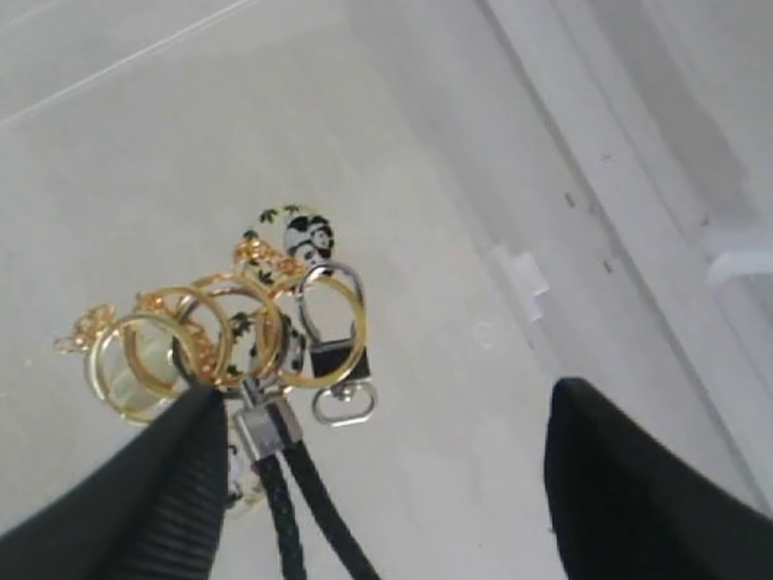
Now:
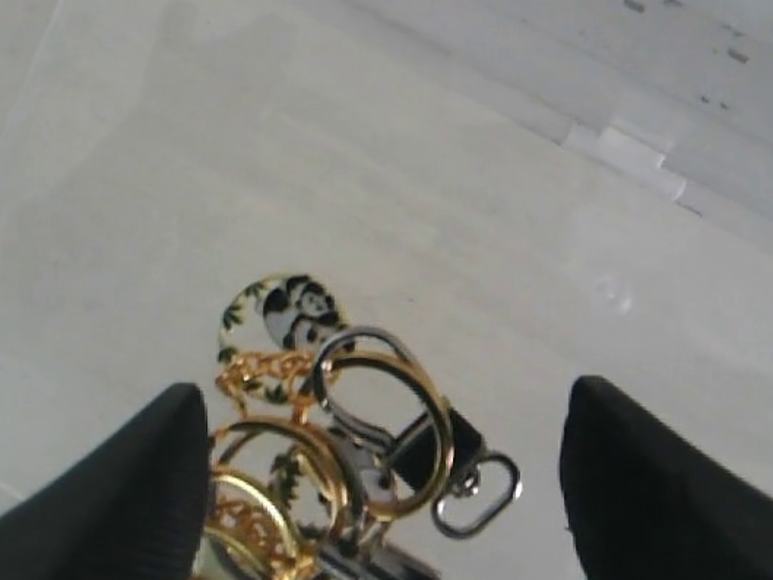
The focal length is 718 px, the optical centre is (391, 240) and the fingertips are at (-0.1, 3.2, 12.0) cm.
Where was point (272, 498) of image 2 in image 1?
[225, 333]
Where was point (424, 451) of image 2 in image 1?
[333, 358]
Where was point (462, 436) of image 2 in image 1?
[361, 364]
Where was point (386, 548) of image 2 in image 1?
[283, 399]
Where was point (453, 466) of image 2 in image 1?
[346, 377]
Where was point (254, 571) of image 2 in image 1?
[189, 369]
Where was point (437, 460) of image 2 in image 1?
[339, 369]
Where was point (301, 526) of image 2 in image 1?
[229, 362]
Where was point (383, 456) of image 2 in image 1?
[309, 347]
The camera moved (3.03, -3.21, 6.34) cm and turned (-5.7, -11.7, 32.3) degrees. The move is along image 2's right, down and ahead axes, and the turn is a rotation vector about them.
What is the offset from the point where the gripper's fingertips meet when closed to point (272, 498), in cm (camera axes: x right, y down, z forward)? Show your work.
Same point in image 1: (225, 333)
Lens distortion: small
Corrected for the turn = (225, 333) rotated by (5.7, 11.7, -32.3) degrees = (421, 296)
Shift in y = 296 - 498 = -202 px
Pixels from centre = 296 - 240 = 56 px
Depth = (focal length · move down - pixels from centre · move ahead) / shift = (718 · (-3.21) - 56 · 6.34) / (-202) = (-2304.78 - 355.04) / (-202) = -2659.82 / (-202) = 13.2 cm
Right of the camera = (x - centre x) · depth / focal length = (272 - 391) · 13.2 / 718 = -2.2 cm
Down from the camera = (y - centre y) · depth / focal length = (498 - 240) · 13.2 / 718 = 4.7 cm
Offset = (right, down, depth) - fingertips = (-2.2, 4.7, 13.2) - (-0.1, 3.2, 12.0) = (-2.1, 1.5, 1.2) cm
Between the fingers? no
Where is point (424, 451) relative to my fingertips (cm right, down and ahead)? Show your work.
Same point in image 1: (333, 358)
Lens distortion: small
Corrected for the turn = (333, 358) rotated by (5.7, 11.7, -32.3) degrees = (525, 262)
Shift in y = 262 - 451 = -189 px
Pixels from centre = 262 - 240 = 22 px
Depth = (focal length · move down - pixels from centre · move ahead) / shift = (718 · (-3.21) - 22 · 6.34) / (-189) = (-2304.78 - 139.48) / (-189) = -2444.26 / (-189) = 12.9 cm
Right of the camera = (x - centre x) · depth / focal length = (424 - 391) · 12.9 / 718 = 0.6 cm
Down from the camera = (y - centre y) · depth / focal length = (451 - 240) · 12.9 / 718 = 3.8 cm
Offset = (right, down, depth) - fingertips = (0.6, 3.8, 12.9) - (-0.1, 3.2, 12.0) = (0.7, 0.6, 0.9) cm
Between the fingers? maybe
